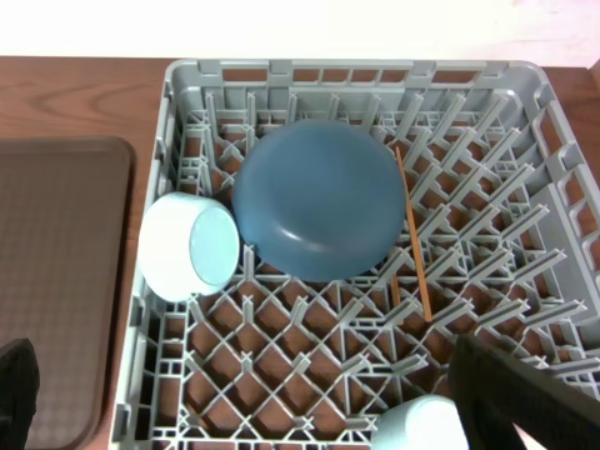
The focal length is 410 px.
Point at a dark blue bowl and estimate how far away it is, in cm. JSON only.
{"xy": [318, 189], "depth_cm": 43.0}
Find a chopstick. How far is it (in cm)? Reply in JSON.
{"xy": [426, 313], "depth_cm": 45.0}
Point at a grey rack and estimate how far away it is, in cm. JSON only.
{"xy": [268, 364], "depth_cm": 44.8}
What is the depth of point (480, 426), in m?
0.084
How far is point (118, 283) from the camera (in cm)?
49.9
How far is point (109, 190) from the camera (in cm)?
55.8
